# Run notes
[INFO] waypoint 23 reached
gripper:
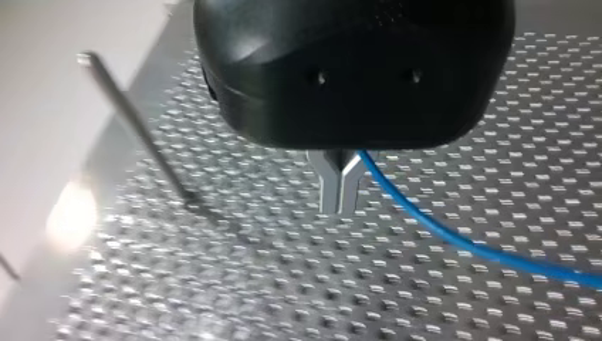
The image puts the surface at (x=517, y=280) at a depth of 30.9 centimeters.
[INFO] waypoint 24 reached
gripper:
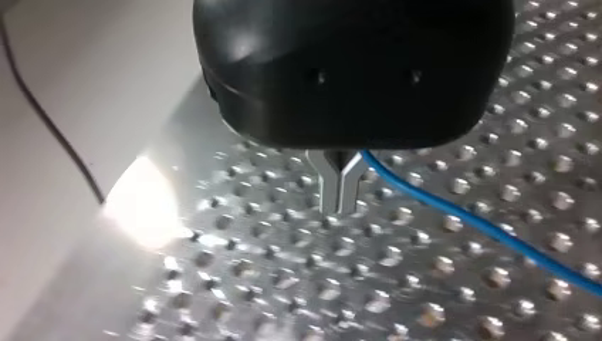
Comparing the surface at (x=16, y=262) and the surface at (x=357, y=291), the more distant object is the surface at (x=16, y=262).
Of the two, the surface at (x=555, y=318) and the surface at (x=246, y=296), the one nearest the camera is the surface at (x=555, y=318).
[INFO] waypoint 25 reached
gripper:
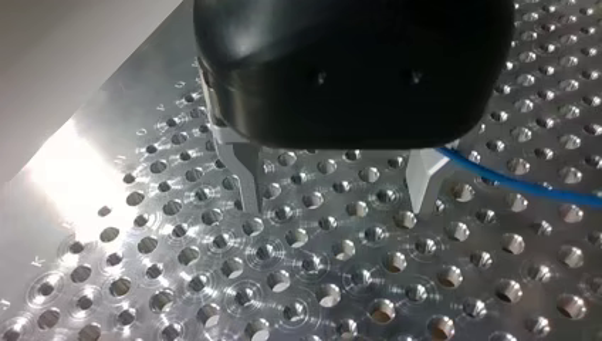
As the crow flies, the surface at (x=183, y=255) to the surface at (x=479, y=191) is 12.7 centimeters.
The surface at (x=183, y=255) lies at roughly 18.0 centimeters from the camera.
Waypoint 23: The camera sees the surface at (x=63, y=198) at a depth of 39.0 centimeters.
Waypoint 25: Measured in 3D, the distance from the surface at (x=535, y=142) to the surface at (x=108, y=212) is 19.6 centimeters.
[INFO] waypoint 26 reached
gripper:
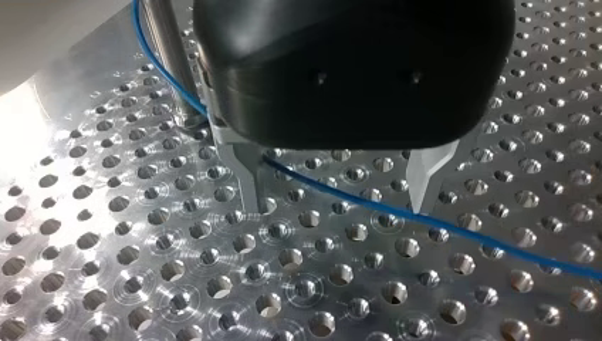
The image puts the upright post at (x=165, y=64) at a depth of 19.6 centimeters.
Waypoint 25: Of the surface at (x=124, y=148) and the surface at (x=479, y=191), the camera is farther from the surface at (x=124, y=148).
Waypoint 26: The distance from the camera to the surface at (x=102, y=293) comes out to 16.0 centimeters.
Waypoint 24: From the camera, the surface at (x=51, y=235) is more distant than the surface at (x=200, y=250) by 3.1 centimeters.
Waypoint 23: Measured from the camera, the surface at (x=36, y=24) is 56.6 centimeters away.
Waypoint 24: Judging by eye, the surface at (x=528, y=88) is 21.9 centimeters from the camera.
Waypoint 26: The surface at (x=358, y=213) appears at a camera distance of 17.8 centimeters.
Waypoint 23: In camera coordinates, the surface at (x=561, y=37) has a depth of 43.8 centimeters.
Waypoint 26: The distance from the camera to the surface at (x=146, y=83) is 24.8 centimeters.
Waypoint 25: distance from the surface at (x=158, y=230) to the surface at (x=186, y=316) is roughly 4.4 centimeters
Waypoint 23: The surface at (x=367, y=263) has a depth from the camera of 32.7 centimeters.
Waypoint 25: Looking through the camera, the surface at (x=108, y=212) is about 19.9 centimeters away.
